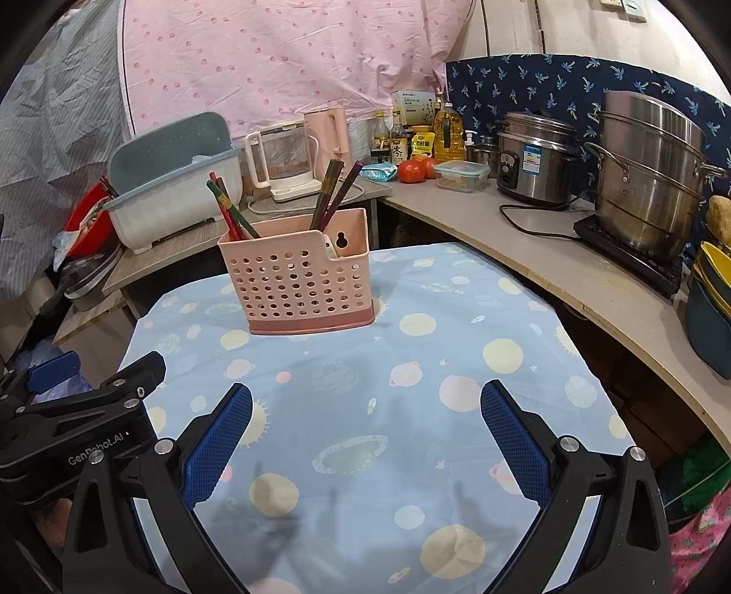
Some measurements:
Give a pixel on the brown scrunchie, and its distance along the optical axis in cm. This image doesn't seem to have a brown scrunchie in it.
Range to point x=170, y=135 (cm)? Roughly 56.6 centimetres
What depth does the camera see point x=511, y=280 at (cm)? Roughly 45.5 centimetres
